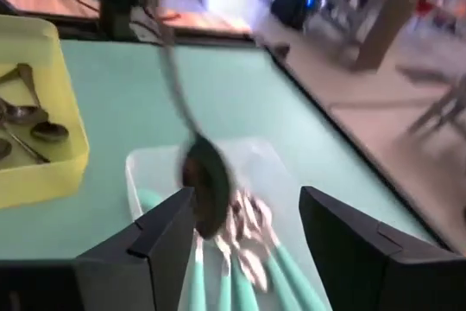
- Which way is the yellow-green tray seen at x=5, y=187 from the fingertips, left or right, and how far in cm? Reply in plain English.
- Seen from the wrist camera, the yellow-green tray seen at x=5, y=187 is offset from the fingertips by 20.9 centimeters to the left.
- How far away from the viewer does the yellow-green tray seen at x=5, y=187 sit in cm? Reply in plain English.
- Along the camera's viewing axis, the yellow-green tray seen at x=5, y=187 is 24.5 centimeters out.
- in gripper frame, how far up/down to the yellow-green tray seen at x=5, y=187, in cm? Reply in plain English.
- The gripper's vertical error to the yellow-green tray seen at x=5, y=187, expressed in its own frame, is 5.6 centimeters down.
